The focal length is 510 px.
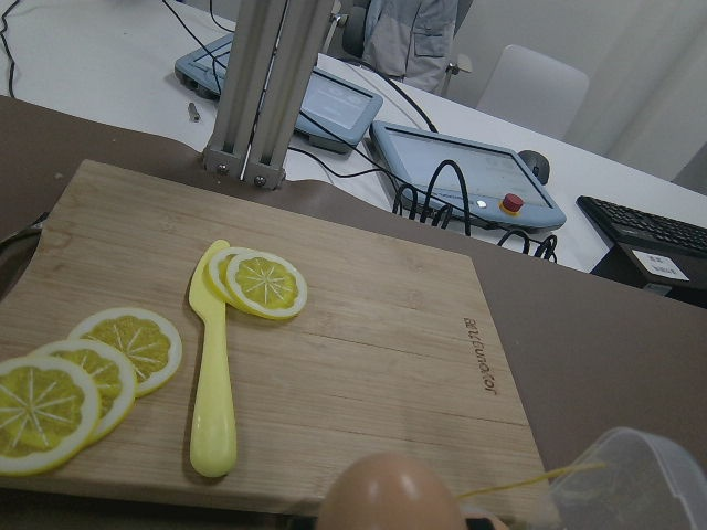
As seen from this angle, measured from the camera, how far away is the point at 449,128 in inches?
40.95

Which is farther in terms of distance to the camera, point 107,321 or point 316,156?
point 316,156

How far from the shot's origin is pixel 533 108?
6.044 ft

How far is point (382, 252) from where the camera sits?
0.444m

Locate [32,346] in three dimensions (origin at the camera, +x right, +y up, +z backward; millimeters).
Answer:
(-171, -42, -272)

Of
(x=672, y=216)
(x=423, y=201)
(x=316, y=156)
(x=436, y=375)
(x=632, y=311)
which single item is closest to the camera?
(x=436, y=375)

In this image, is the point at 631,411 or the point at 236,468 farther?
the point at 631,411

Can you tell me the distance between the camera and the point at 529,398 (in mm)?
386

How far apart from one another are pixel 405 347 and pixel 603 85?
237.6 cm

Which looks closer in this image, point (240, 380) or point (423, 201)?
point (240, 380)

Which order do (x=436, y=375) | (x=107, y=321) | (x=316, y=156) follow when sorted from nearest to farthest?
(x=107, y=321) < (x=436, y=375) < (x=316, y=156)

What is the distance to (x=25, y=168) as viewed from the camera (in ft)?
1.277

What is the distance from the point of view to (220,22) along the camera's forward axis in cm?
106.9

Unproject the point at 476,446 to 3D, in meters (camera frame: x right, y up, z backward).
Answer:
(0.078, -0.113, -0.326)

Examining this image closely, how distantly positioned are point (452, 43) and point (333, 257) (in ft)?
6.348

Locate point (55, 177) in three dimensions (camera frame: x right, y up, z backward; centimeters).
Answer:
(-22.9, 7.0, -39.3)

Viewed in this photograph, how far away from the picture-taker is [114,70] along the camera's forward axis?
773mm

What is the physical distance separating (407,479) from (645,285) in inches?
26.98

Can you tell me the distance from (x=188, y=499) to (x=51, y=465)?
64 millimetres

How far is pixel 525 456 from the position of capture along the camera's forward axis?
1.096 ft

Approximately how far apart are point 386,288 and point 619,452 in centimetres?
22.3

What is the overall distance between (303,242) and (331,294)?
0.058m

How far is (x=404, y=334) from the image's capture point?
0.379 metres
